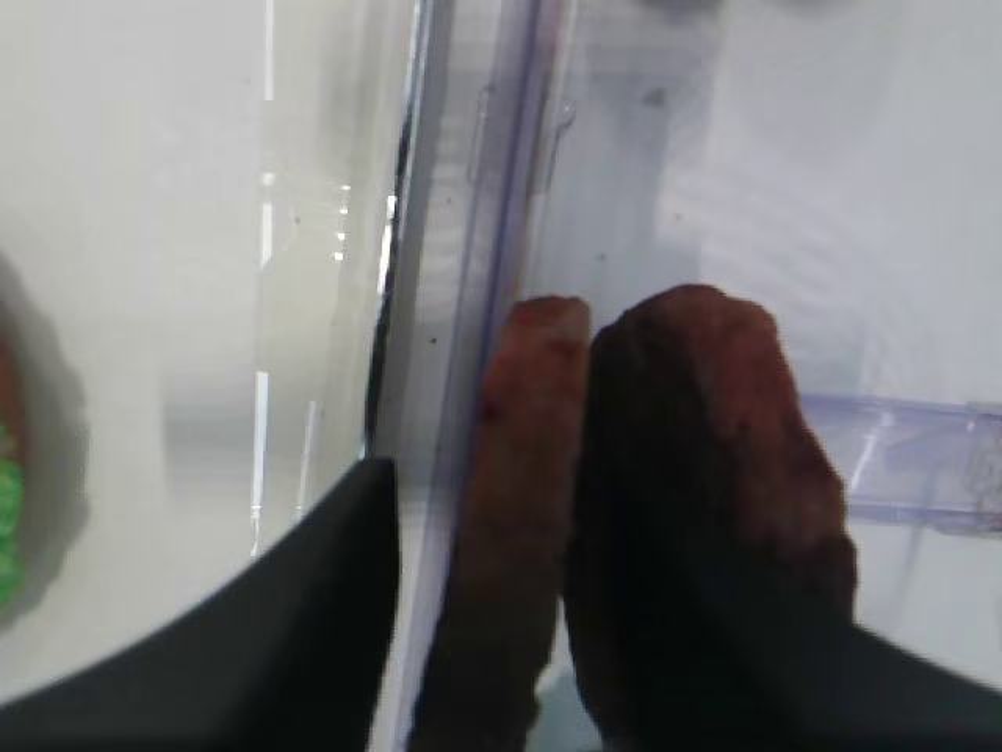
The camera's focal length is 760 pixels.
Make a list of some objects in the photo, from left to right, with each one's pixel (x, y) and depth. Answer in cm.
clear plastic container: [194, 195]; 15.4 cm
clear plastic container: [832, 166]; 18.1 cm

